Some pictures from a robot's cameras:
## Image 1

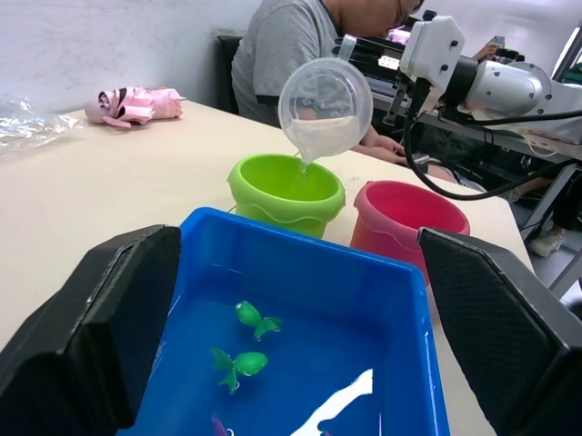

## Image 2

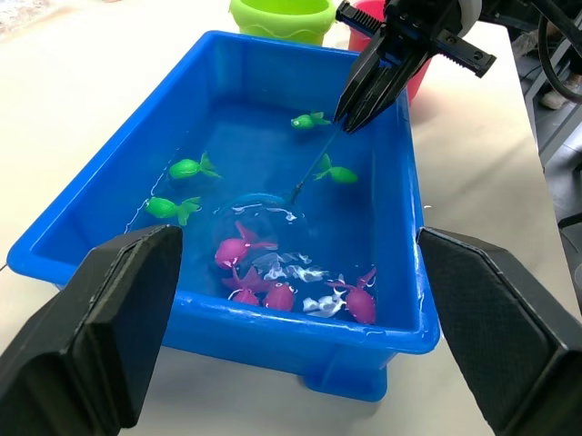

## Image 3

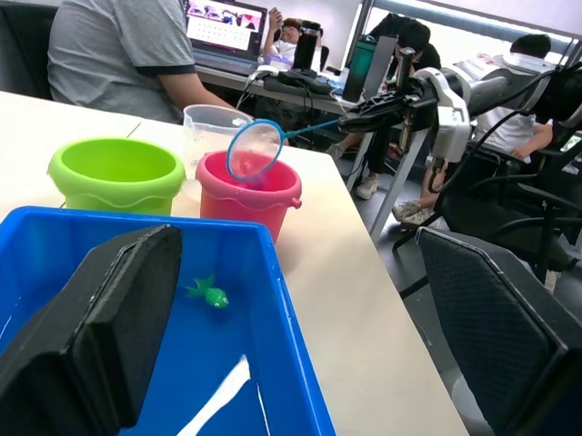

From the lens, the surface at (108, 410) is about 0.063 metres away.
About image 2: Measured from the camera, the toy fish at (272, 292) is 0.217 metres away.
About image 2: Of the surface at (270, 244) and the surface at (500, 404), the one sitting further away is the surface at (270, 244).
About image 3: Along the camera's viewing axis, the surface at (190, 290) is 0.309 metres out.
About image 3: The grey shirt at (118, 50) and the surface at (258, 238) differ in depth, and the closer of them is the surface at (258, 238).
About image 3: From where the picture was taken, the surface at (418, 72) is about 0.375 metres away.
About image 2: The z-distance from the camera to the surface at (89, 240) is 0.202 metres.
